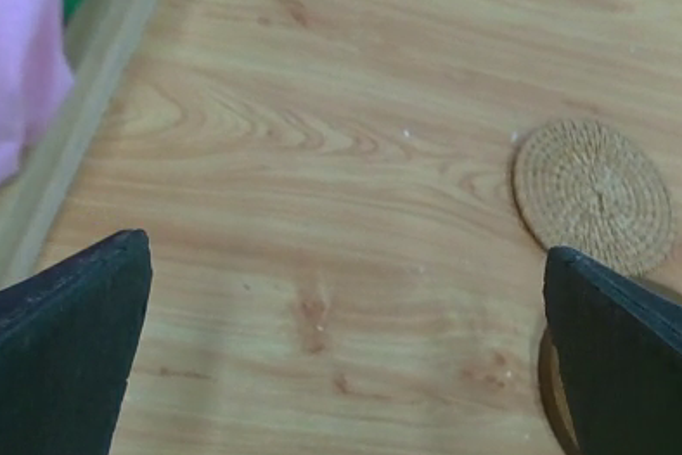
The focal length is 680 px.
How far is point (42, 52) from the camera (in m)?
0.231
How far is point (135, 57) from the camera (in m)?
0.352
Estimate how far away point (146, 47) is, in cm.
35.6
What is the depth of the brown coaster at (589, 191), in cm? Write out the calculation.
True size ≈ 9.6 cm
Edge pixels: (514, 166), (671, 218)
Apparent size = √((671 - 514)² + (218 - 166)²) = 165 px
Depth = focal length × true size / apparent size = 680 × 9.6 / 165 = 39.6 cm
